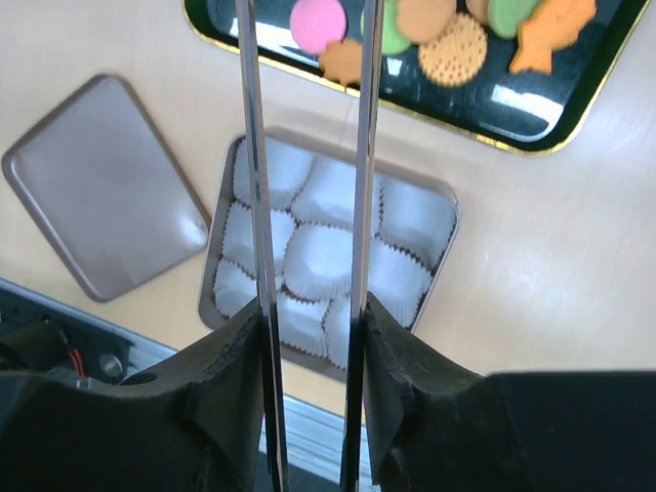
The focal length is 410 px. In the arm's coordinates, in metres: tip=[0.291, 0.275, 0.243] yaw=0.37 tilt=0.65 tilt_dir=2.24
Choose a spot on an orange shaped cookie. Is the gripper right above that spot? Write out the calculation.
Orange shaped cookie: pixel (557, 23)
Going straight down, the gripper lands at: (376, 213)
Error right in the image ≈ 0.117 m
Error up in the image ≈ 0.131 m
Image right, in the arm's axes = (cos(yaw), sin(yaw)) = (cos(0.37), sin(0.37)) = (0.932, 0.362)
Image up, in the arm's axes = (-sin(yaw), cos(yaw)) = (-0.362, 0.932)
Move = error right · image right + error up · image up = 0.117 · (0.932, 0.362) + 0.131 · (-0.362, 0.932) = (0.062, 0.164) m
New position = tip + move = (0.291, 0.275) + (0.062, 0.164) = (0.353, 0.439) m
Length of the move = √(0.062² + 0.164²) = 0.175 m
Lined up (within 0.02 m)? 0.175 ≥ 0.02, so no
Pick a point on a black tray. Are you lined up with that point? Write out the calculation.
Black tray: pixel (525, 112)
Going straight down, the gripper lands at: (376, 213)
Error right in the image ≈ 0.109 m
Error up in the image ≈ 0.077 m
Image right, in the arm's axes = (cos(yaw), sin(yaw)) = (cos(0.37), sin(0.37)) = (0.932, 0.362)
Image up, in the arm's axes = (-sin(yaw), cos(yaw)) = (-0.362, 0.932)
Move = error right · image right + error up · image up = 0.109 · (0.932, 0.362) + 0.077 · (-0.362, 0.932) = (0.074, 0.111) m
New position = tip + move = (0.291, 0.275) + (0.074, 0.111) = (0.365, 0.386) m
Length of the move = √(0.074² + 0.111²) = 0.133 m
Lined up (within 0.02 m)? 0.133 ≥ 0.02, so no
